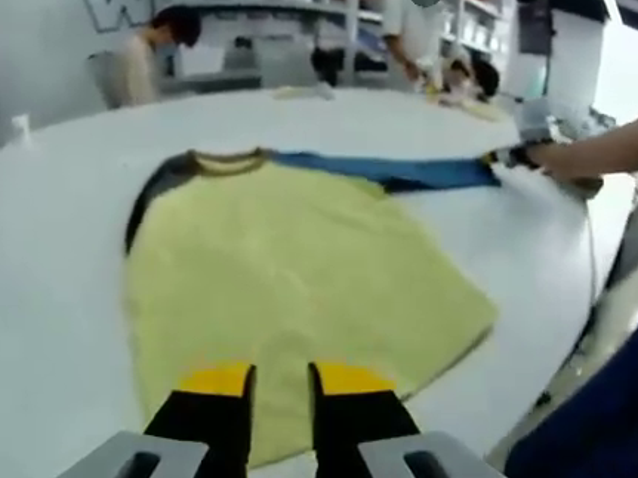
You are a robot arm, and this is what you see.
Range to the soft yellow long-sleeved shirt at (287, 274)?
11.7 in from the camera.
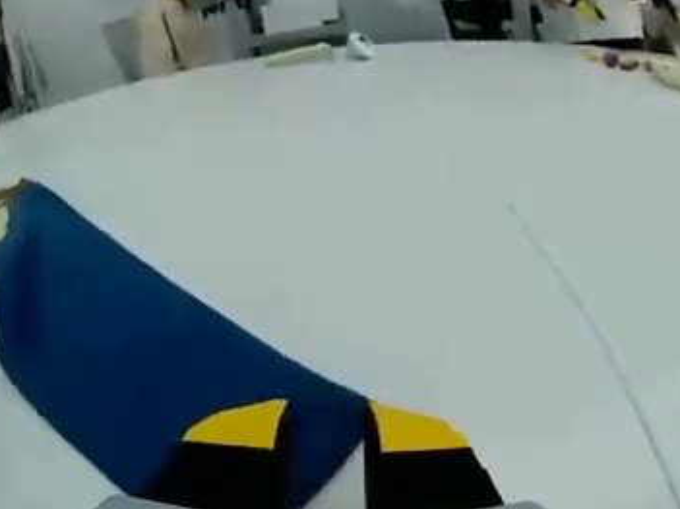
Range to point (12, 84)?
71.9 in from the camera.
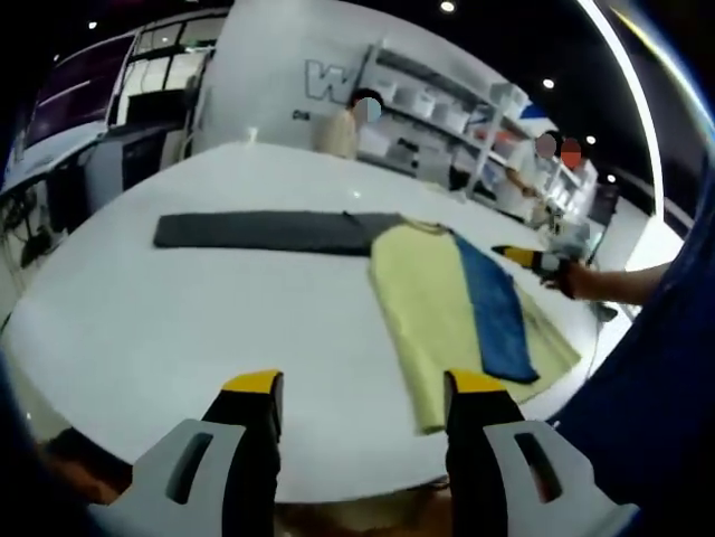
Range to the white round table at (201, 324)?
6.5 in from the camera.
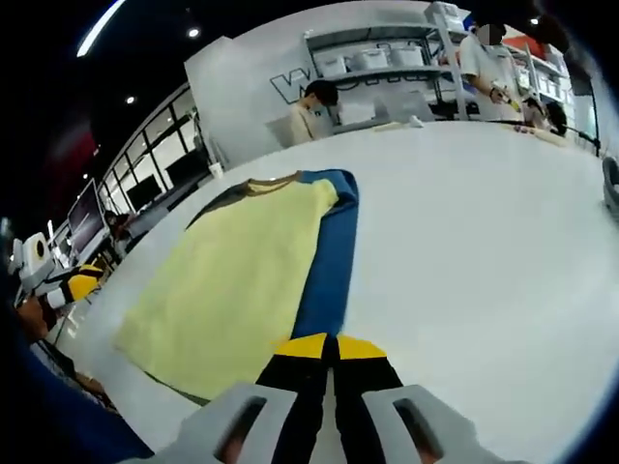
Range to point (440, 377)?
3.3 in from the camera.
